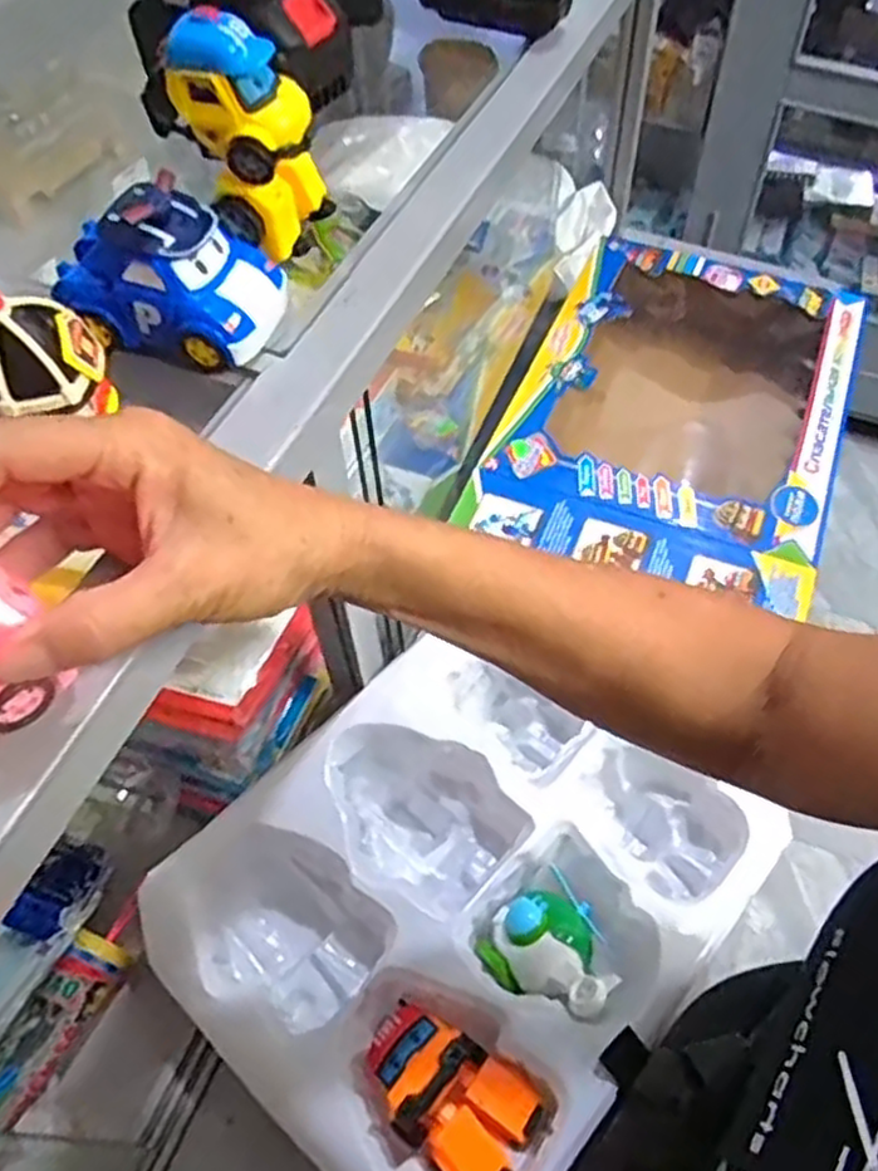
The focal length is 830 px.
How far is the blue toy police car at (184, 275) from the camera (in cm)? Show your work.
Endpoints: (86, 222), (255, 359)
True span ≈ 9.8 cm
Apparent span = √((255 − 86)² + (359 − 222)²) = 218 px
Distance from the camera = focal length × true span / apparent span = 830 × 9.8 / 218 = 37.3 cm
